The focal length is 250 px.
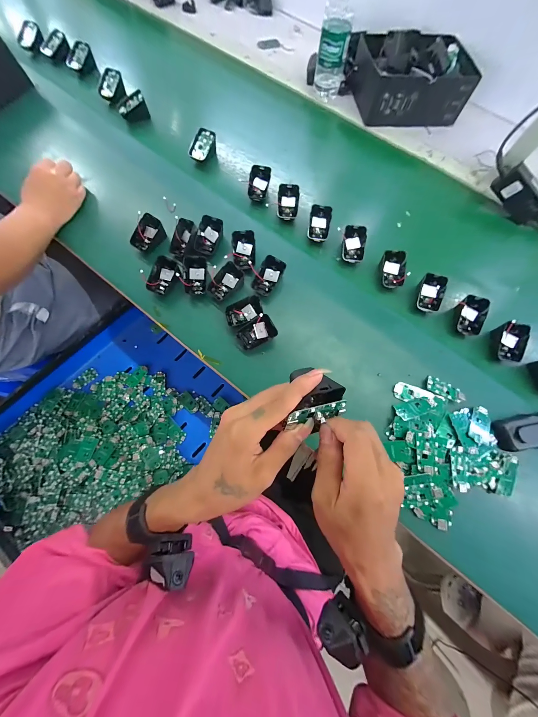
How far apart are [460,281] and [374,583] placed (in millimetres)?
825

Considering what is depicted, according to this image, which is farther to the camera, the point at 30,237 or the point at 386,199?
the point at 386,199

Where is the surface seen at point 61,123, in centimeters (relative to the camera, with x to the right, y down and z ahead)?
(-54.0, -61.2, 64.0)

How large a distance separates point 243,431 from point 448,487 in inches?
14.63

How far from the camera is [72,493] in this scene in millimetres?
540

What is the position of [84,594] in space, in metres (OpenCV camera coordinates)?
(-0.170, 0.217, 0.226)

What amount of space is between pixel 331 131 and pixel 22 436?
1.142 metres

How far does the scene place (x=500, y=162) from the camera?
1.639ft

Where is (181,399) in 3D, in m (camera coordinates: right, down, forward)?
(-0.231, 0.108, 0.646)

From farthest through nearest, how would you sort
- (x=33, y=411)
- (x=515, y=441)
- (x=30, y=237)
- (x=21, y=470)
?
(x=33, y=411) > (x=21, y=470) > (x=30, y=237) > (x=515, y=441)

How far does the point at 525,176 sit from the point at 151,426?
0.974 m

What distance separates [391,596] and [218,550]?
251mm

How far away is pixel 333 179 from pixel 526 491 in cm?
92.6

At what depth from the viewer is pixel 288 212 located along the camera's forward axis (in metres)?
0.526

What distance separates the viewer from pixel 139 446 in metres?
0.595

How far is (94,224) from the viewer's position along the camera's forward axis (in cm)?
52.9

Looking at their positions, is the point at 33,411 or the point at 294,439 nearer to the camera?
the point at 294,439

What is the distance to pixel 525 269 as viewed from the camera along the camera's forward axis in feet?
2.073

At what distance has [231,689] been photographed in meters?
0.191

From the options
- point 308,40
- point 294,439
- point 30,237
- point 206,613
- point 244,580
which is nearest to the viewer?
point 294,439

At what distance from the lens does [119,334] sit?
0.676 metres

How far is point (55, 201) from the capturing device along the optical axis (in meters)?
0.478

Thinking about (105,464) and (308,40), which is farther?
(308,40)
